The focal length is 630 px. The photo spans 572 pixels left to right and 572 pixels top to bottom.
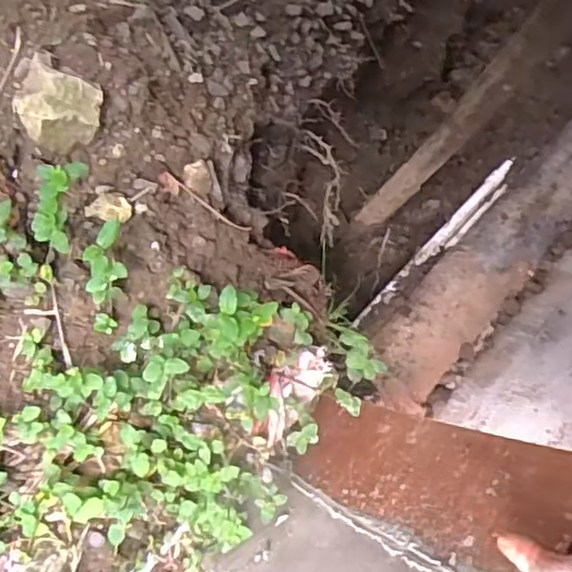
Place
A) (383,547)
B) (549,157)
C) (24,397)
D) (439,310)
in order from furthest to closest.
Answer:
(549,157) → (439,310) → (24,397) → (383,547)

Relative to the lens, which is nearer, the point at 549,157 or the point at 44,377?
the point at 44,377

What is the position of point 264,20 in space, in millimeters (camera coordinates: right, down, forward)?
(-43, -537, 1267)

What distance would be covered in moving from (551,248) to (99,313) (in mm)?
1112

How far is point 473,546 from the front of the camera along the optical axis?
671mm

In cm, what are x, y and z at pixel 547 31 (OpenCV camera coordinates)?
(29.1, -28.4, 69.9)

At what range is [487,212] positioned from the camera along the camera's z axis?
5.131 ft

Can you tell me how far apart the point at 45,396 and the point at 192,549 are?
1.364 ft

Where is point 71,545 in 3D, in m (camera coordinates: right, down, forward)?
(-0.311, 0.376, 0.922)

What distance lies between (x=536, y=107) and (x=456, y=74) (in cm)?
23.2

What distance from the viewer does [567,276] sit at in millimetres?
1485

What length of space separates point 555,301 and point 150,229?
962 millimetres

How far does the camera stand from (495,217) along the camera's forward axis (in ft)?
4.930

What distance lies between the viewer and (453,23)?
63.79 inches

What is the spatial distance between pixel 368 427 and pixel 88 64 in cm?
73.0

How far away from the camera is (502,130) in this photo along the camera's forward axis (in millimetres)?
1689

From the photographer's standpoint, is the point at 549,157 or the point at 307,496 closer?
the point at 307,496

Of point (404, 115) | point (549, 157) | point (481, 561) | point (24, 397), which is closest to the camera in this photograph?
point (481, 561)

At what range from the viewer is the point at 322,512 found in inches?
38.23

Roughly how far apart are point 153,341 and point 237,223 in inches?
10.60

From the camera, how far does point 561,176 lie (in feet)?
4.993

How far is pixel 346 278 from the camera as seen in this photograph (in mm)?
1698

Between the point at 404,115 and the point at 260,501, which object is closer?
the point at 260,501
